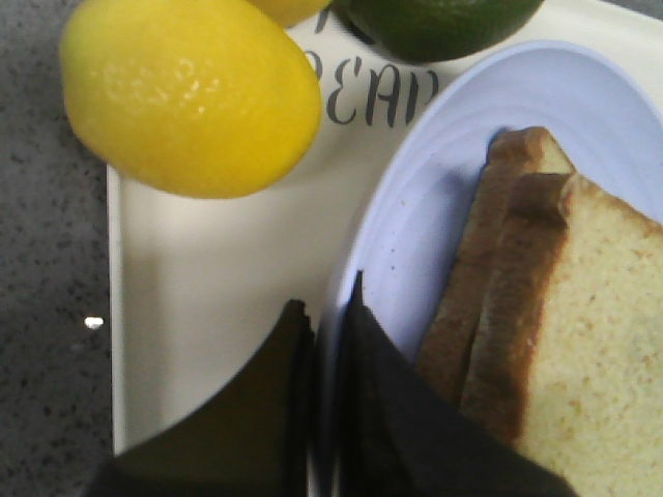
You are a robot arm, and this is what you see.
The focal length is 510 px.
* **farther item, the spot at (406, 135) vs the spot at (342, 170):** the spot at (342, 170)
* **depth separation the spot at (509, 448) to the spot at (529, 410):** 7 cm
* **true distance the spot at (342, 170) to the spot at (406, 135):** 8 cm
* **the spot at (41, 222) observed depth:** 16 cm
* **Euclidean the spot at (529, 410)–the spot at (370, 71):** 15 cm
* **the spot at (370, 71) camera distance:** 23 cm
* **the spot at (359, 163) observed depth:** 21 cm
